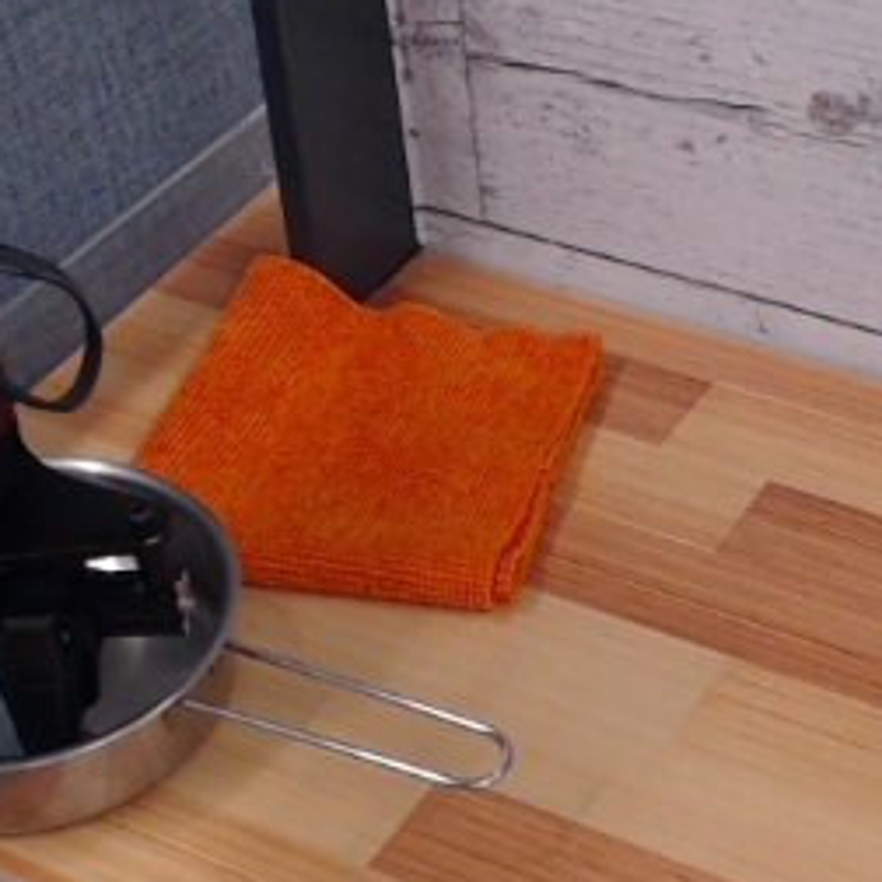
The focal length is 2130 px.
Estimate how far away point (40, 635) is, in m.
0.44
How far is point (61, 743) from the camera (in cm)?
46.3
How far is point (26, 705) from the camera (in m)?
0.45
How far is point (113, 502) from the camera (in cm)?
43.8
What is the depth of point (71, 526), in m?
0.43
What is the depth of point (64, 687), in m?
0.45
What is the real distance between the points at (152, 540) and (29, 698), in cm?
4.8
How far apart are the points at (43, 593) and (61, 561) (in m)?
0.008
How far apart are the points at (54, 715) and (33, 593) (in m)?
0.03
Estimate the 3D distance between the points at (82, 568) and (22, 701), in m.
0.03
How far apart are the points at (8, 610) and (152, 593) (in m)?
0.03
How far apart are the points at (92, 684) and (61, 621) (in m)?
0.05
